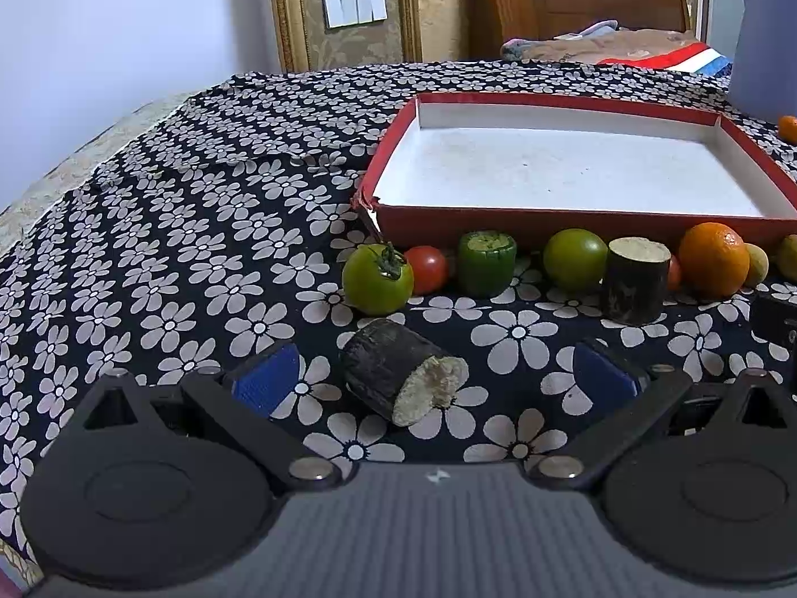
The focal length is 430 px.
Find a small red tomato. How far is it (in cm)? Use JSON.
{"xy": [427, 261], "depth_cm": 22.1}
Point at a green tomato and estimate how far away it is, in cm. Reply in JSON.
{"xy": [376, 271], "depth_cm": 19.2}
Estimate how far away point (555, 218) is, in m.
0.224
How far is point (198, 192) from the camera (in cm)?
34.1
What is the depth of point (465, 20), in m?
1.244
